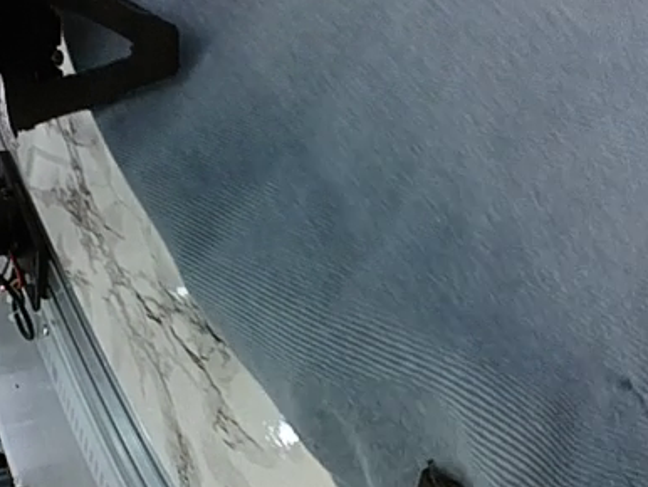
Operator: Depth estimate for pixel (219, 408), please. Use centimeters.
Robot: About 23.2 centimeters
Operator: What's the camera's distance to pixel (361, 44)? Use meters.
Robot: About 0.131 meters
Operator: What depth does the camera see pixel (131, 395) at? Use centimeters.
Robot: About 30.8 centimeters
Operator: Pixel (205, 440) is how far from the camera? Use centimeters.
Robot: About 24.4 centimeters
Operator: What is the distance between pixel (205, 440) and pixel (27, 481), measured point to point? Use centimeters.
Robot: About 57.2 centimeters
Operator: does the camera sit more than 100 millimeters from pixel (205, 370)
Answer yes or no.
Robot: Yes
